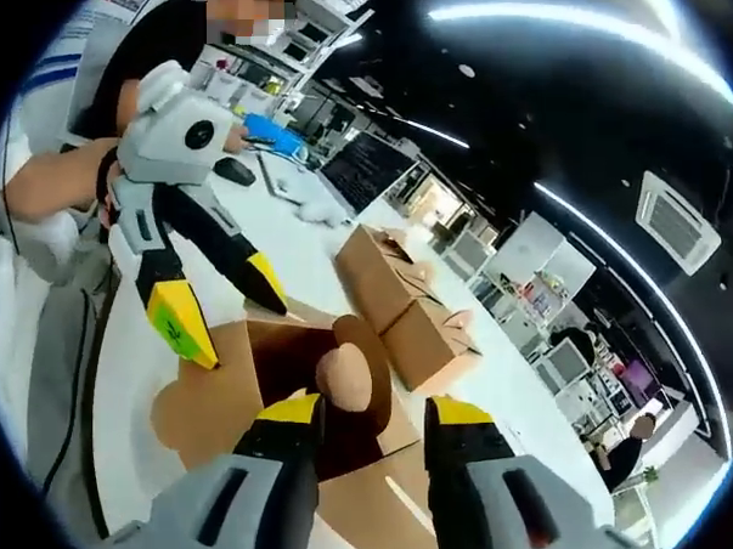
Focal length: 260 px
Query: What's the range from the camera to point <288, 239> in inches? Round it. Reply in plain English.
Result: The depth of point <288, 239> is 17 inches.
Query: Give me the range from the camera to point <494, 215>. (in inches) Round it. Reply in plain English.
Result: From the viewpoint of this photo, point <494, 215> is 193 inches away.
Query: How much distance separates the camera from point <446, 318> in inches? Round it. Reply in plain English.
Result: The distance between the lens and point <446, 318> is 14 inches.
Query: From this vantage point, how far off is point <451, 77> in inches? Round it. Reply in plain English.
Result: The picture puts point <451, 77> at a depth of 105 inches.
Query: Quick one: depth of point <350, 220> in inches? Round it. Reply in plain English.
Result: The range from the camera to point <350, 220> is 27 inches.
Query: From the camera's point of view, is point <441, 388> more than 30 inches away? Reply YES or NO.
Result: NO
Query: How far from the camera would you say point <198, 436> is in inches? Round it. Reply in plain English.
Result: In this image, the depth of point <198, 436> is roughly 3 inches.
